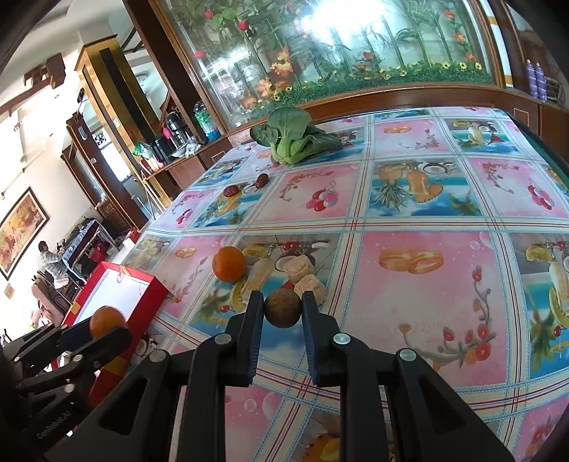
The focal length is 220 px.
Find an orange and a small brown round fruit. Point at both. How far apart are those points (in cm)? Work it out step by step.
Orange: at (228, 263), depth ≈ 20.2 cm
Small brown round fruit: at (283, 307), depth ≈ 11.5 cm
Offset across the image ≈ 5.3 cm
Depth offset = 20.2 - 11.5 = 8.7 cm
Total distance = sqrt(offset across the image^2 + depth offset^2) = sqrt(5.3^2 + 8.7^2) = 10.2 cm
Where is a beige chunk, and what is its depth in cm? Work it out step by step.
Location: (309, 283)
Opposite edges: (300, 279), (323, 302)
Apparent size = sqrt((323 - 300)^2 + (302 - 279)^2) = 33 px
Physical size ≈ 2.4 cm
Depth = focal length * physical size / apparent size = 220 * 2.4 / 33 = 16.0 cm
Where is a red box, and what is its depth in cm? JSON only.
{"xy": [99, 291], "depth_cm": 32.2}
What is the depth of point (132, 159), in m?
1.747
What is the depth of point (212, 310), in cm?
19.9
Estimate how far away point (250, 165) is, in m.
0.479
